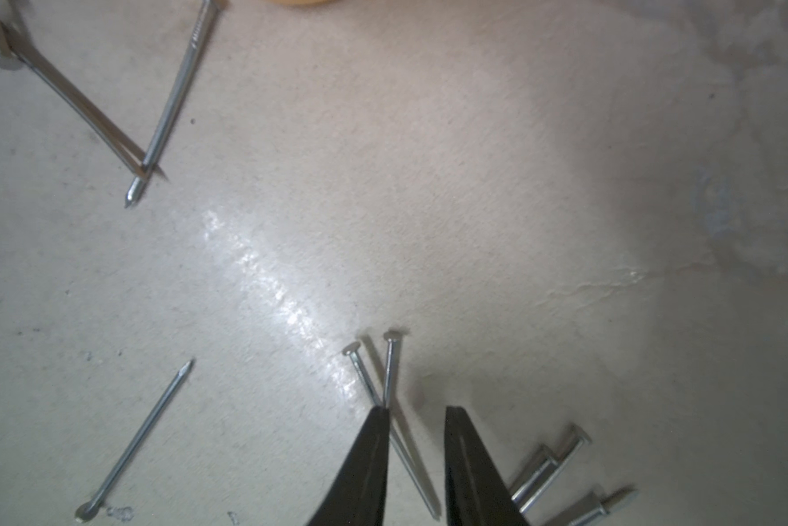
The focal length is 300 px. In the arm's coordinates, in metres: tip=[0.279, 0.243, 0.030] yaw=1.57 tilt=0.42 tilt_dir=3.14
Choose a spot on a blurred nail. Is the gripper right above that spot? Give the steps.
Blurred nail: pixel (98, 127)
Going straight down, the gripper lands at: (418, 395)
Gap right in the image ~ -0.116 m
Gap up in the image ~ 0.092 m
Image right, in the arm's axes = (cos(yaw), sin(yaw)) = (cos(1.57), sin(1.57)) = (0.001, 1.000)
Image up, in the arm's axes = (-sin(yaw), cos(yaw)) = (-1.000, 0.001)
Move = gap right * image right + gap up * image up = -0.116 * (0.001, 1.000) + 0.092 * (-1.000, 0.001) = (-0.092, -0.116) m
Target = tip + move = (0.279, 0.243) + (-0.092, -0.116) = (0.187, 0.127) m
Length of the move = sqrt((-0.092)**2 + (-0.116)**2) = 0.148 m
Lined up (within 0.02 m)? 0.148 >= 0.02, so no
